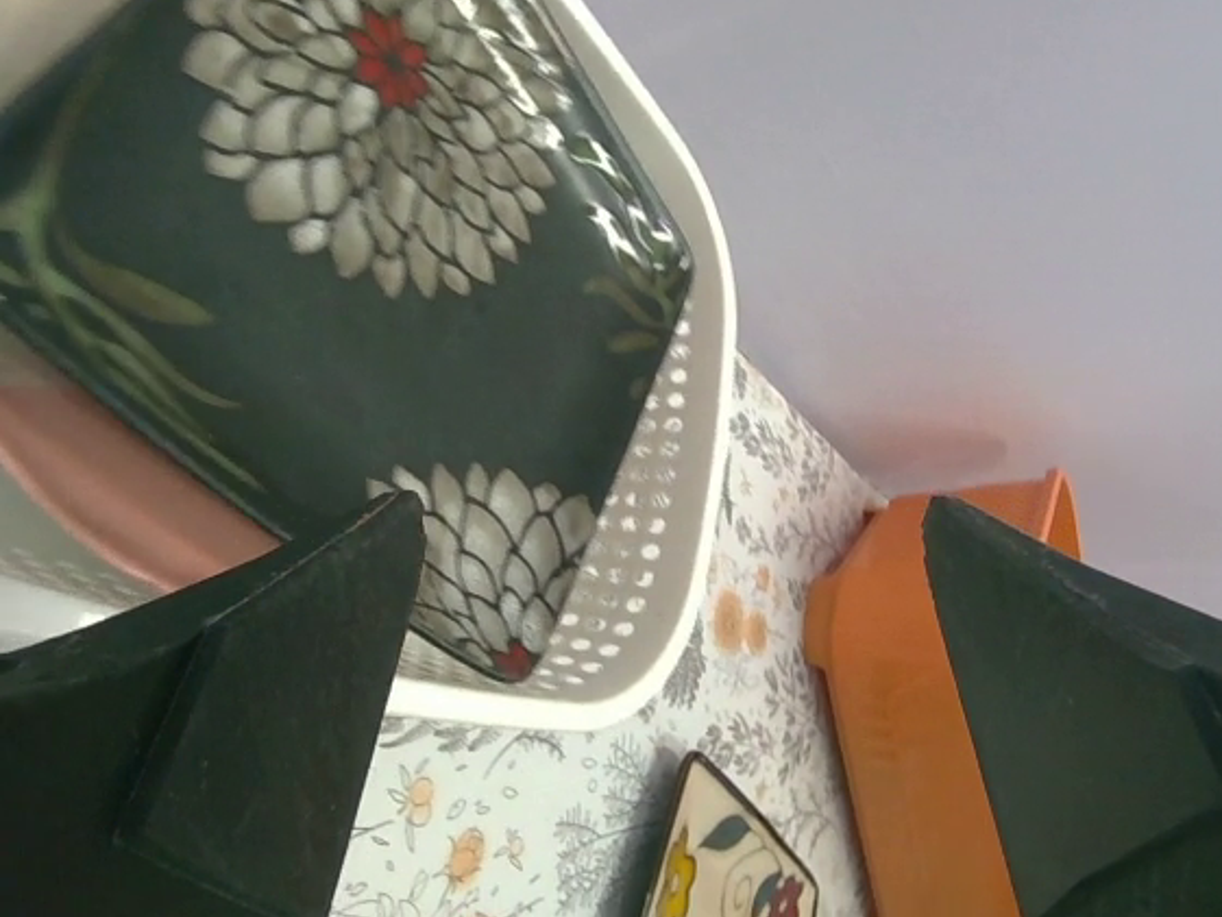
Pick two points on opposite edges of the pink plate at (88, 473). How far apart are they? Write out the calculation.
True size ≈ 2.4 cm
Edges: (80, 538), (150, 447)
Apparent size = √((150 − 80)² + (538 − 447)²) = 115 px
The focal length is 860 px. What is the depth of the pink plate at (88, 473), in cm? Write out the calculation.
Depth = focal length × true size ÷ apparent size = 860 × 2.4 ÷ 115 = 17.9 cm
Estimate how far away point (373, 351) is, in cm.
23.9
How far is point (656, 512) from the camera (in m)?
0.358
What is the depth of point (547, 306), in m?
0.297
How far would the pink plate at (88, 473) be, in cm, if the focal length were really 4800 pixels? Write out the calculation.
Depth = focal length × true size ÷ apparent size = 4800 × 2.4 ÷ 115 = 100.2 cm
